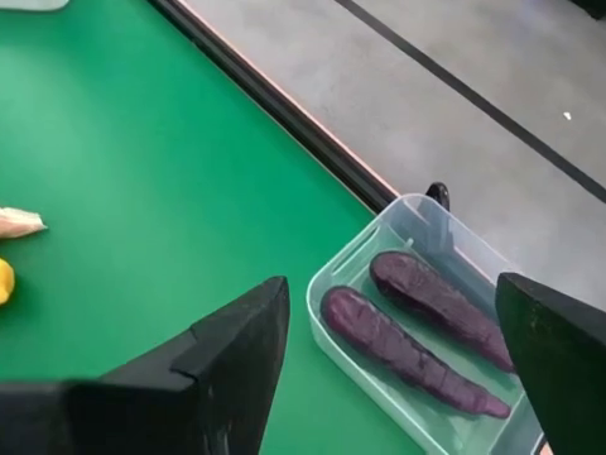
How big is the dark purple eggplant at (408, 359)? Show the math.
Actual size ≈ 14.9 cm
Edges: (324, 295), (480, 414)
Size in the image = √((480 - 324)² + (414 - 295)²) = 196 px
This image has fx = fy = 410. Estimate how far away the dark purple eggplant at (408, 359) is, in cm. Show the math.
Distance from the camera = focal length × actual size / size in the image = 410 × 14.9 / 196 = 31.2 cm
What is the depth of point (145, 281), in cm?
34.9
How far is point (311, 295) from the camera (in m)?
0.299
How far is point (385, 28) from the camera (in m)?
1.867
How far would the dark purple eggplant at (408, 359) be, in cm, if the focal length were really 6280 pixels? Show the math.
Distance from the camera = focal length × actual size / size in the image = 6280 × 14.9 / 196 = 477.4 cm
